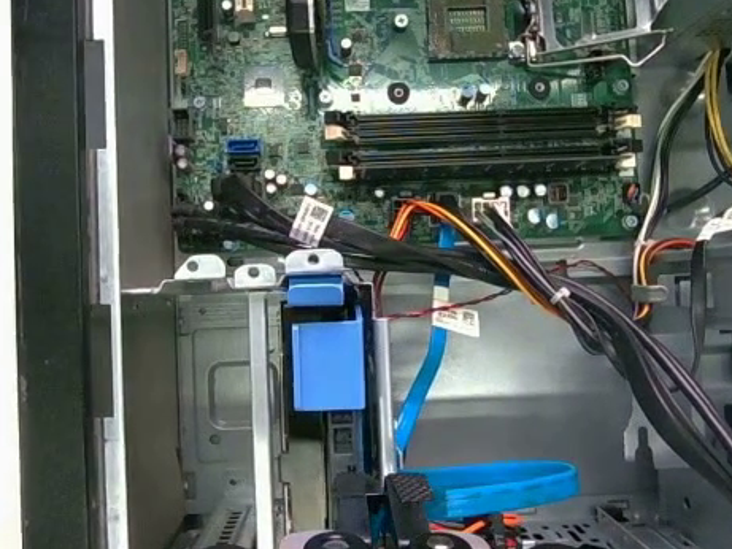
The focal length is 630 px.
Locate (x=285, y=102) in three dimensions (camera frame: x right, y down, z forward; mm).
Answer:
(-43, -91, 330)

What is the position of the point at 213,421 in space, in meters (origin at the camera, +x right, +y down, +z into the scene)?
(-0.082, 0.078, 0.335)

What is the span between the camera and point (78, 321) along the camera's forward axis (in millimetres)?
169

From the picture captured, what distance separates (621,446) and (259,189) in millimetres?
238

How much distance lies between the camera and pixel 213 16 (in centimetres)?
32.4

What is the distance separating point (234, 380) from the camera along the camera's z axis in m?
0.34

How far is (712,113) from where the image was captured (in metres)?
0.32

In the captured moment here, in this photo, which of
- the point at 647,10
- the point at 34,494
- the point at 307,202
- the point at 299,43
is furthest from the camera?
the point at 647,10

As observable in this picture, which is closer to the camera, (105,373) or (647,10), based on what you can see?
(105,373)

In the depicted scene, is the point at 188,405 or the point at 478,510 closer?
the point at 478,510

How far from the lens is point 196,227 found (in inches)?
11.20

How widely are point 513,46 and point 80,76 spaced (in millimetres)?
237

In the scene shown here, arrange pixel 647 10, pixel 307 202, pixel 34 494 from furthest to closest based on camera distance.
pixel 647 10 > pixel 307 202 > pixel 34 494

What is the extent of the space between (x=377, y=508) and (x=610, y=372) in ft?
0.76

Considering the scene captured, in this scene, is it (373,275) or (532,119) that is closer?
(373,275)

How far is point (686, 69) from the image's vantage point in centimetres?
34.8

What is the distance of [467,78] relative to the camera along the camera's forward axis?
335 mm

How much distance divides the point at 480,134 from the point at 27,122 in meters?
0.22

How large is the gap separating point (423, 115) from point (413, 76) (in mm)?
23

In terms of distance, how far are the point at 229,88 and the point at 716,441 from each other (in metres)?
0.27

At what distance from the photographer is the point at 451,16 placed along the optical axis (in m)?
0.33

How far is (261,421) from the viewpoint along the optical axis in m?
0.19

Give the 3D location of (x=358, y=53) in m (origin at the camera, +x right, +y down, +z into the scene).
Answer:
(-0.004, -0.118, 0.333)
